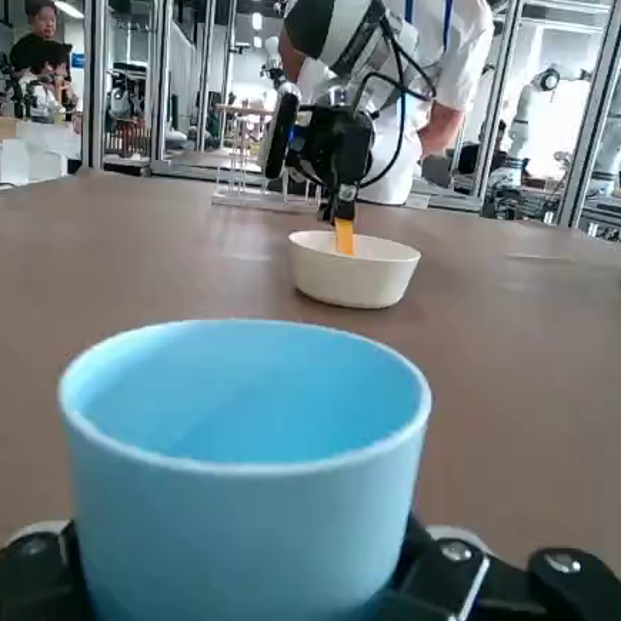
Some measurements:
Question: My fingers need to get to the blue cup. Left or right, up or down, forward or back, by how much each (cm)? Use a full sentence.
Answer: Reaching the blue cup means the fingers travel 0.1 centimeters to the left, 1.6 centimeters up and 1.6 centimeters back.

